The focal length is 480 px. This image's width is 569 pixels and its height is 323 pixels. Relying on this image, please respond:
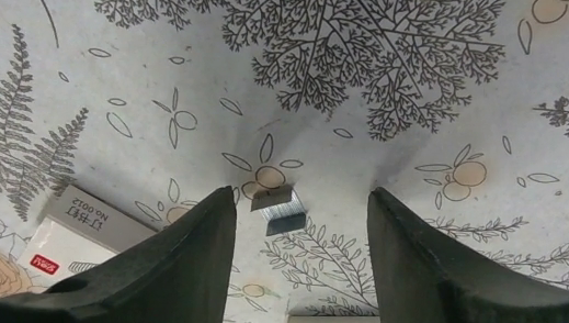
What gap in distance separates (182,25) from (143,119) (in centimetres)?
3.4

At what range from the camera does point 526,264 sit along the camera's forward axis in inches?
6.45

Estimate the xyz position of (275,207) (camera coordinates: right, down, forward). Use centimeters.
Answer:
(-0.3, 1.5, 15.8)

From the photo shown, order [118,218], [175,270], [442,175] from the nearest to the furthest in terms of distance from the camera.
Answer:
[175,270]
[442,175]
[118,218]

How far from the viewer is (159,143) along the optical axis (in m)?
0.146

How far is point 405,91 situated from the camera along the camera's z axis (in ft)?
0.415

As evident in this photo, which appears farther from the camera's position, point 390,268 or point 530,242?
point 530,242

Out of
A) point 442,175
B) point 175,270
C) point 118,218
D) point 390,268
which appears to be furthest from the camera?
point 118,218

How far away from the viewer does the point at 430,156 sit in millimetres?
139

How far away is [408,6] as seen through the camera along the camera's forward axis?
0.367 ft

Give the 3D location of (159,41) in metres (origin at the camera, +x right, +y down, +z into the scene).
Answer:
(-0.033, -0.032, 0.125)

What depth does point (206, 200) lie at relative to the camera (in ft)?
0.425

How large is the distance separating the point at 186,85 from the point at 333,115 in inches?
1.65

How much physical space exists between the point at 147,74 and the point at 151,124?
17 mm

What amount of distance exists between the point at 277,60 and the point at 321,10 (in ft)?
0.060

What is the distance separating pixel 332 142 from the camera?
13.9 cm

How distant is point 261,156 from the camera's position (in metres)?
0.146

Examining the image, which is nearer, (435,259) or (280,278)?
(435,259)

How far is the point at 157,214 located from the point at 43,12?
0.242 ft

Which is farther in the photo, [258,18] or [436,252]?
[258,18]

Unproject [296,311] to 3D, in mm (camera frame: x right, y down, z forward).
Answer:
(5, 60, 193)

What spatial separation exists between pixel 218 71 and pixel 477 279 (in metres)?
0.084

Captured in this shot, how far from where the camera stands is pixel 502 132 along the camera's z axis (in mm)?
131
